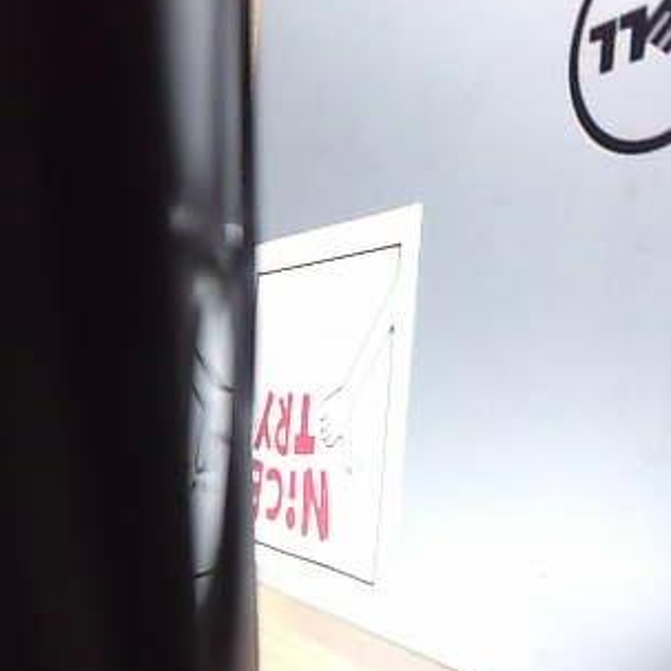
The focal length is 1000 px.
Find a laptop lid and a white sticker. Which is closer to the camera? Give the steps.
Laptop lid: pixel (636, 424), depth ≈ 15.9 cm
White sticker: pixel (337, 401), depth ≈ 24.4 cm
Compare the depths: 15.9 < 24.4
Closer: laptop lid
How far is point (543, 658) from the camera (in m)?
0.174
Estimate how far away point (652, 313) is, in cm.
15.8
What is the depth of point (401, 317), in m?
0.221
